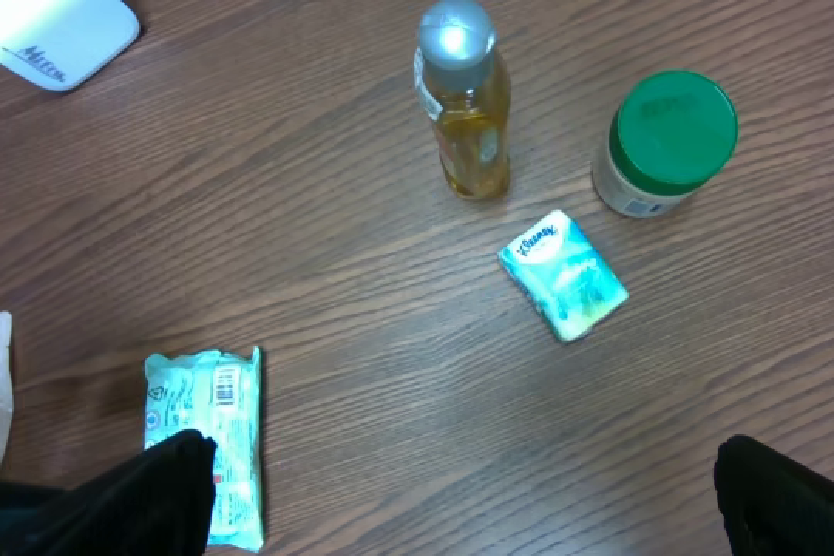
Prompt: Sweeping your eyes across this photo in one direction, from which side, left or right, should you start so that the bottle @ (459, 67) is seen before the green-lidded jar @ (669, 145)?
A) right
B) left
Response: B

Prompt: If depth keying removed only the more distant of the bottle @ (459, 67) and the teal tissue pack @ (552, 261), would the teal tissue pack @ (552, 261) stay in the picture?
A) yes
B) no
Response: B

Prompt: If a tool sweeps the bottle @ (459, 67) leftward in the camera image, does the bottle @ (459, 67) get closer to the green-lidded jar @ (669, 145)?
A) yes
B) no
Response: B

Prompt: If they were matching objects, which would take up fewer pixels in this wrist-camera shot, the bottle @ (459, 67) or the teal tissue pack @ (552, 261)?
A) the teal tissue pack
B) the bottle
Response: A

